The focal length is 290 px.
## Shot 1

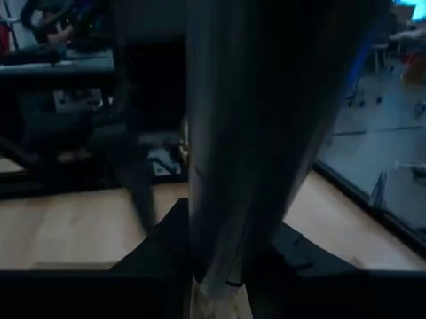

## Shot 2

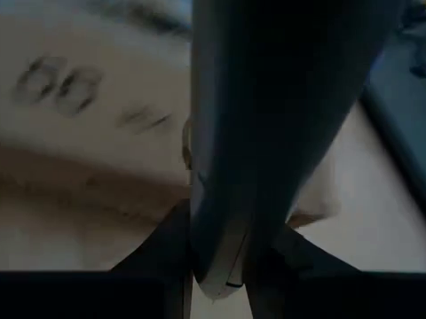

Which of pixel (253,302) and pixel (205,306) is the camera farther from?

Pixel (205,306).

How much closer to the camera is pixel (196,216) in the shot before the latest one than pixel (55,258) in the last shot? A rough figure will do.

156 mm.

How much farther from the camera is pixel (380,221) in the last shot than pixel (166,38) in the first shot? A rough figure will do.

198 mm.

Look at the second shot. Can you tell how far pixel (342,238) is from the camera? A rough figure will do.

325 mm.

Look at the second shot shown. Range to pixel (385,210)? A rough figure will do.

363 mm.

